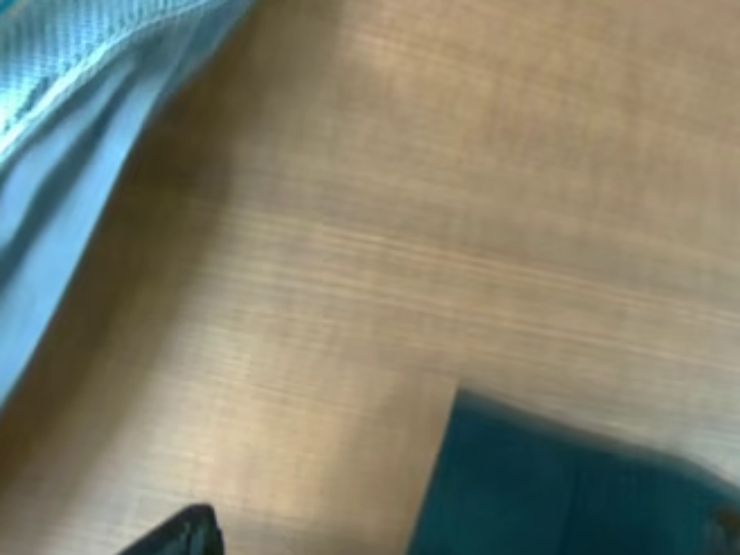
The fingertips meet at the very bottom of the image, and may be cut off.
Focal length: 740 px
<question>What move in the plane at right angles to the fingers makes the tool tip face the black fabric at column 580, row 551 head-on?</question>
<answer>Right: 3.3 cm, down: 8.8 cm.</answer>
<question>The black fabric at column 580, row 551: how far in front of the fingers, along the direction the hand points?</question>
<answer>Approx. 8.3 cm.</answer>
